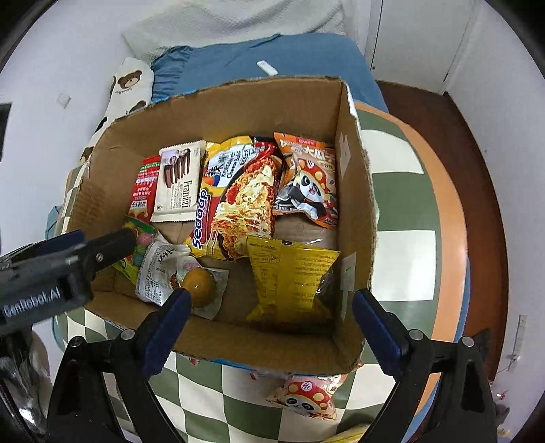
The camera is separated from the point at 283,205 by 19.4 cm.
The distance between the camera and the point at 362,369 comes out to 17.2 cm.
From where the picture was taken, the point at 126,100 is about 77.6 cm away.
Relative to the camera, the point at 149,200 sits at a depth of 27.0 cm.
